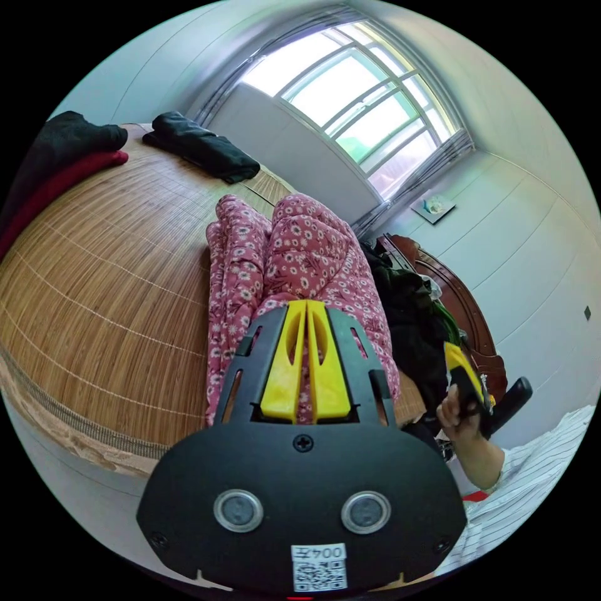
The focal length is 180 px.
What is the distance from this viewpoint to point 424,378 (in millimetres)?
664

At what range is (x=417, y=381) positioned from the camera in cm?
66.7

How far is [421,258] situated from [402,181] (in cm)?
127.0

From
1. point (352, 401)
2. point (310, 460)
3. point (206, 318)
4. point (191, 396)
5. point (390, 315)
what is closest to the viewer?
point (310, 460)

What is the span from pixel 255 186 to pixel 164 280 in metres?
0.716

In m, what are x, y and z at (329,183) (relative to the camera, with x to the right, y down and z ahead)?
(0.335, -1.555, 1.891)

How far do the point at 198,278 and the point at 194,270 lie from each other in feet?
0.057

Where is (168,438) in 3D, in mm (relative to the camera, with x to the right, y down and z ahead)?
(-125, 122, 107)

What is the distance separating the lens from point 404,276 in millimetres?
813

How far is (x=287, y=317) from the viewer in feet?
0.351

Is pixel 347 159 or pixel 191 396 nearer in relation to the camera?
pixel 191 396

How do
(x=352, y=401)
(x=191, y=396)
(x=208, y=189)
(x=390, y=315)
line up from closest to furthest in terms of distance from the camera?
(x=352, y=401) → (x=191, y=396) → (x=208, y=189) → (x=390, y=315)

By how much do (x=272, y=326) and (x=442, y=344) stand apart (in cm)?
109.2

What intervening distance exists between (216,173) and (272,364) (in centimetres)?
68.9

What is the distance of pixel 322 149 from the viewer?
1.557 meters

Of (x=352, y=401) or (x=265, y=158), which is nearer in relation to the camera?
(x=352, y=401)

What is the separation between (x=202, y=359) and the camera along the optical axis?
0.600ft

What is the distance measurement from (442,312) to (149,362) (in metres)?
1.316

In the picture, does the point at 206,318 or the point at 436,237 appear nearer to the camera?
the point at 206,318

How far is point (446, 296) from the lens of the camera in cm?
139.4

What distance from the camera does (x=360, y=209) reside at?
7.265 ft

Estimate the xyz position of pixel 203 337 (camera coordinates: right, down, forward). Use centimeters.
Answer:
(-12.5, 3.7, 19.9)

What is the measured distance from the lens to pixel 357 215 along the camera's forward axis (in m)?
2.286
